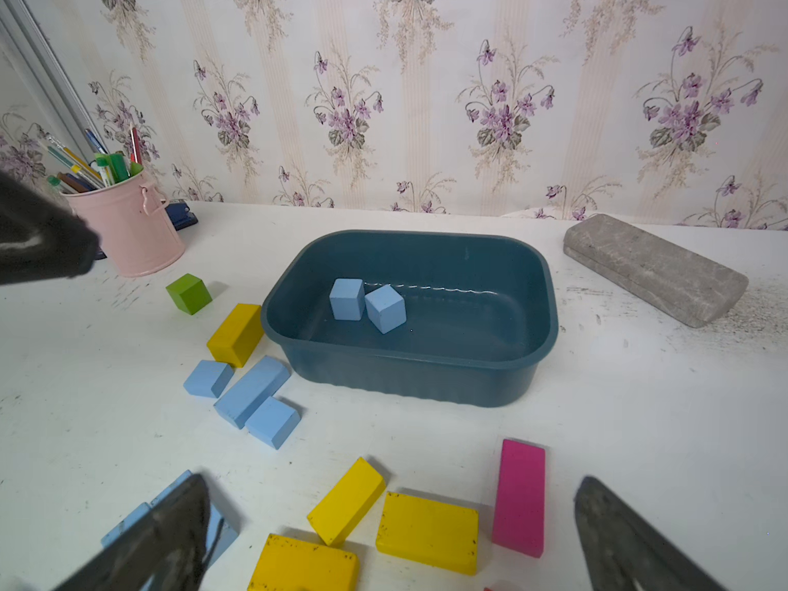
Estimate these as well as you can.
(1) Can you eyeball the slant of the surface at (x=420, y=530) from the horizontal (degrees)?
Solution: approx. 3 degrees
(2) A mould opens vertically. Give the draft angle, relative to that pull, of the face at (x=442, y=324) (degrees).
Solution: approx. 87 degrees
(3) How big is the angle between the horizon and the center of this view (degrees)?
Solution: approx. 38 degrees
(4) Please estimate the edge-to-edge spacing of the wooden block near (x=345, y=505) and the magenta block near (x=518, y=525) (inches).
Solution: approx. 2.9 in
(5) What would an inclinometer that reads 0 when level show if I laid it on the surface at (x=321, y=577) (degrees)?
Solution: approx. 0 degrees
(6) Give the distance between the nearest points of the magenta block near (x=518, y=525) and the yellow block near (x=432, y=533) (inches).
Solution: approx. 0.4 in
